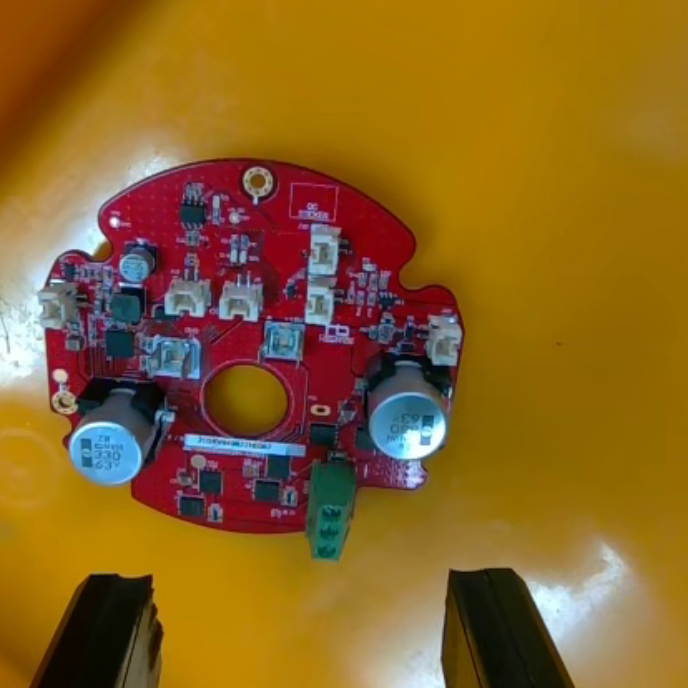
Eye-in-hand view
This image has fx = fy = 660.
the round red circuit board located at <251, 348> grip opening (inches): 3.5
